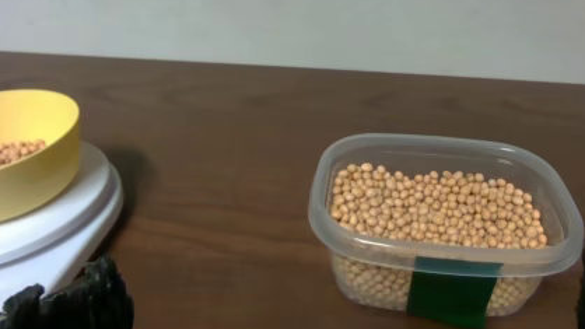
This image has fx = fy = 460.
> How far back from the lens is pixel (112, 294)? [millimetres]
95 mm.
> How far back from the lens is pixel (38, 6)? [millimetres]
626 mm.
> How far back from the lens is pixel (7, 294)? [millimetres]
290 mm.
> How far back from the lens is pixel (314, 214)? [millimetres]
264 mm.
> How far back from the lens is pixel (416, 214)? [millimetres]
289 mm.
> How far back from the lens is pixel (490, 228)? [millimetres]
271 mm.
